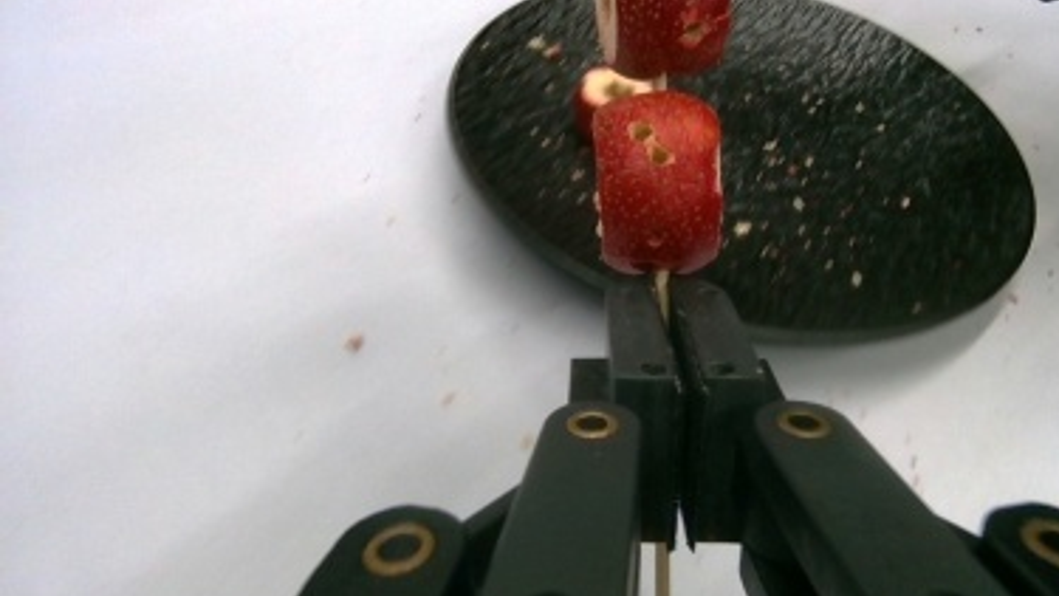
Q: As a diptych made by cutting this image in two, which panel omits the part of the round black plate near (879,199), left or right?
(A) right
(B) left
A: (B)
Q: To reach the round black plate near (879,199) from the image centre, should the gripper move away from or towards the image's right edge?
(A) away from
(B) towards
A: (B)
